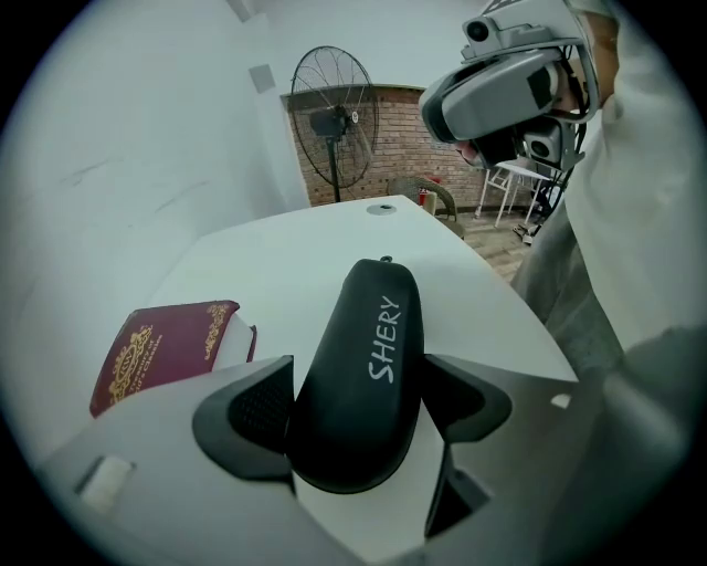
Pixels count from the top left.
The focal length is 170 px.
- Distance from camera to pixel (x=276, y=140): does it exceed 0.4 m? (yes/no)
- yes
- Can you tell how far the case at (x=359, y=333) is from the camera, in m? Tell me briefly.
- 0.100 m or so.
